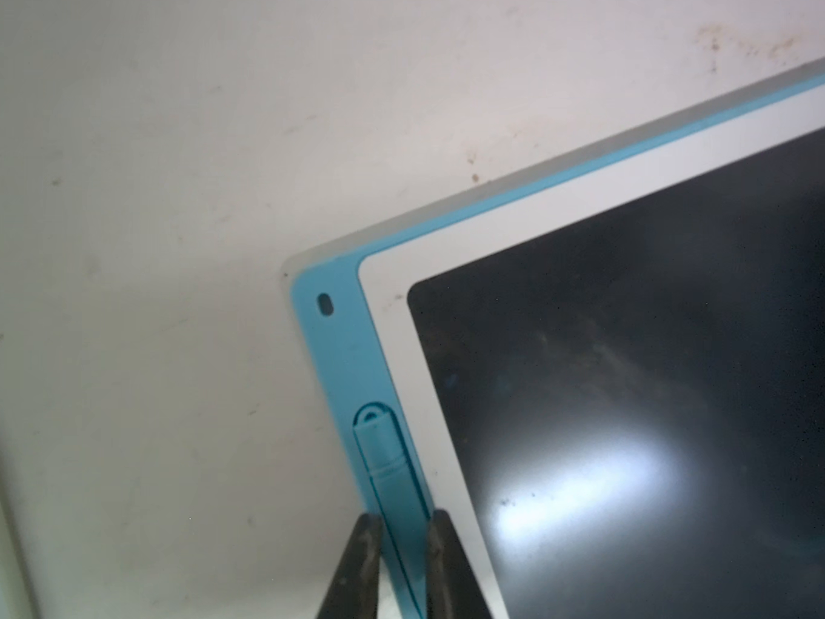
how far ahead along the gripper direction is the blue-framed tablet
0.7 inches.

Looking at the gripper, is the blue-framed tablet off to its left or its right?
Right.

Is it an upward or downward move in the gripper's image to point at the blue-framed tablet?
Up.

